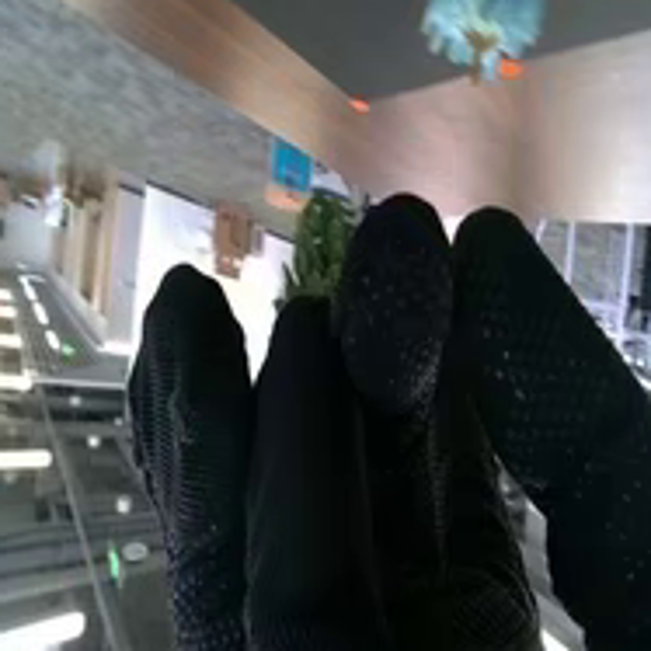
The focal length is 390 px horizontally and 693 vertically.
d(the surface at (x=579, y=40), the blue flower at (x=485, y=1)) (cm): 7.6
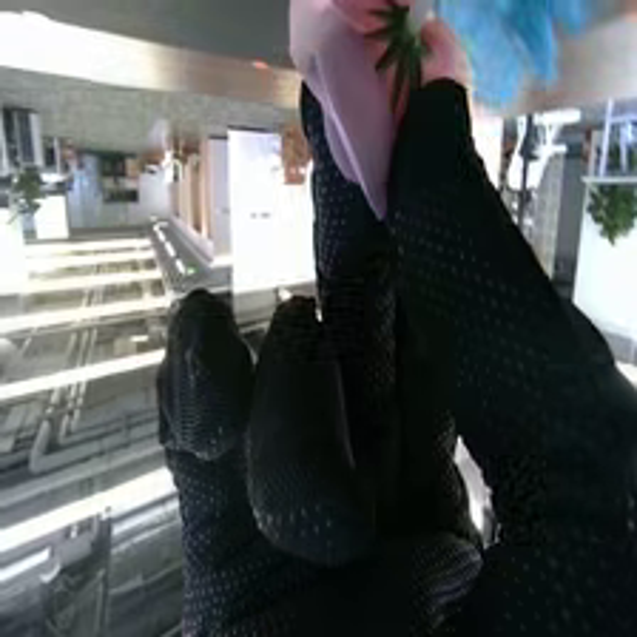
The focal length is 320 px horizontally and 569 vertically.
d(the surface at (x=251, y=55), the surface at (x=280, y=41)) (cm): 3.2
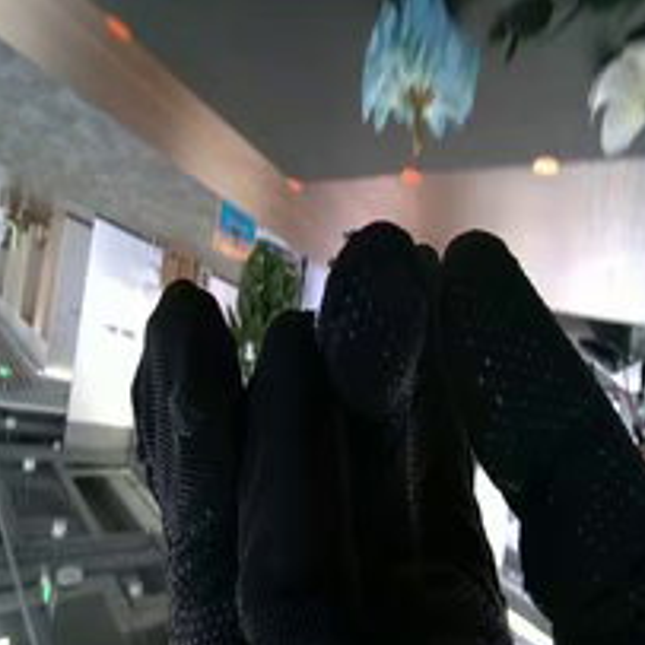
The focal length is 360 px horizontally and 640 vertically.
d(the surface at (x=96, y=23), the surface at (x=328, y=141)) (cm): 15.4
